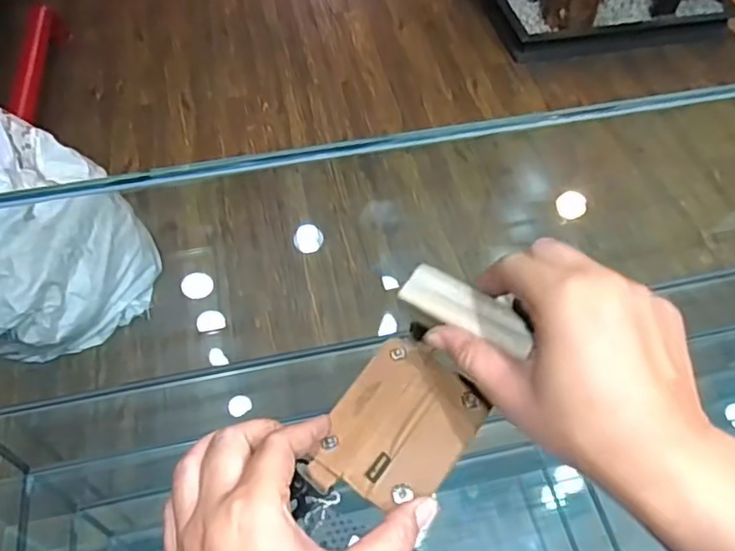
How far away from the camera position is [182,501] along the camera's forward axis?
0.331 metres

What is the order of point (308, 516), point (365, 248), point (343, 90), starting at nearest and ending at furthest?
point (308, 516) < point (365, 248) < point (343, 90)

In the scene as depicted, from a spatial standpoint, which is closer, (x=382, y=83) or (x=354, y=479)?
(x=354, y=479)

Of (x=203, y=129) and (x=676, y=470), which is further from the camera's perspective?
(x=203, y=129)

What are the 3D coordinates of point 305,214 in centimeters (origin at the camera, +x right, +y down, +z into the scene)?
(-21.6, -21.3, 217.6)

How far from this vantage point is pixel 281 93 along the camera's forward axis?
2.553 meters

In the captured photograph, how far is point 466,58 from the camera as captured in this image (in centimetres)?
276.6

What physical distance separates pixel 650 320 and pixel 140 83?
8.453 feet

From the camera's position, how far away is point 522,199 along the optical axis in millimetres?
2379

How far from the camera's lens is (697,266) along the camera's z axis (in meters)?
2.070

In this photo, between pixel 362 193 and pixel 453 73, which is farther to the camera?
pixel 453 73

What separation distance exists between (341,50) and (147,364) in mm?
1667

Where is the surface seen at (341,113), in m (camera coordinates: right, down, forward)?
(-0.103, -0.630, 2.447)

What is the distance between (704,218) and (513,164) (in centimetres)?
68.4

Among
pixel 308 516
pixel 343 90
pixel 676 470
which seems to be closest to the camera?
pixel 676 470

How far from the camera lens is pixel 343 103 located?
2487mm

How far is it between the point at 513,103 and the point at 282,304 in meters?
1.327

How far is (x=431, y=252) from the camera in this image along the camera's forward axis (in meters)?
2.042

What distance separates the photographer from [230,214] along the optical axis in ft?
6.993

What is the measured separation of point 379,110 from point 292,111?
34.2 cm

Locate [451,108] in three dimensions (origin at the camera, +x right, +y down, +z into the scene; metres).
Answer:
(0.336, -0.671, 2.521)

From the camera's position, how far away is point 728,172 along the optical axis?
2304 millimetres

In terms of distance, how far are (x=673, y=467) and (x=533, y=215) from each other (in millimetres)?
2177
